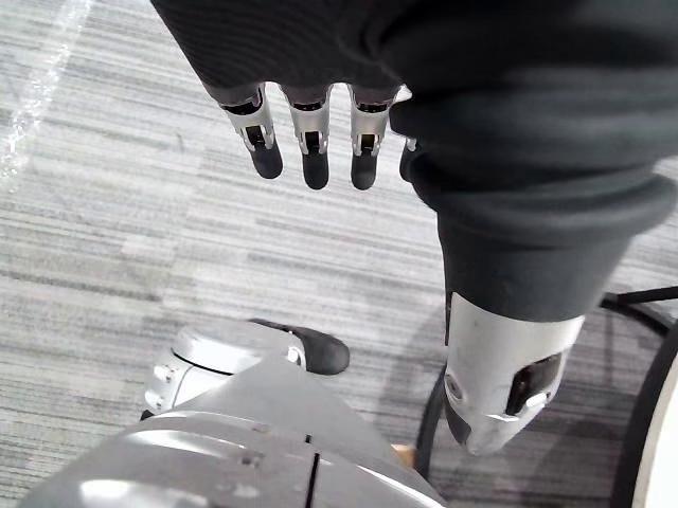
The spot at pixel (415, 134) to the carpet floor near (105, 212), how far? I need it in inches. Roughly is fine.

Somewhere around 26 inches.

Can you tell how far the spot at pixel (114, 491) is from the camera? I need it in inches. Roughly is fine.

It's 4 inches away.

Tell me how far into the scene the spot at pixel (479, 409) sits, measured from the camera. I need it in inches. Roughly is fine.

The depth is 4 inches.

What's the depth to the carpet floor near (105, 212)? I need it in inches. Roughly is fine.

The camera is 22 inches from the carpet floor near (105, 212).

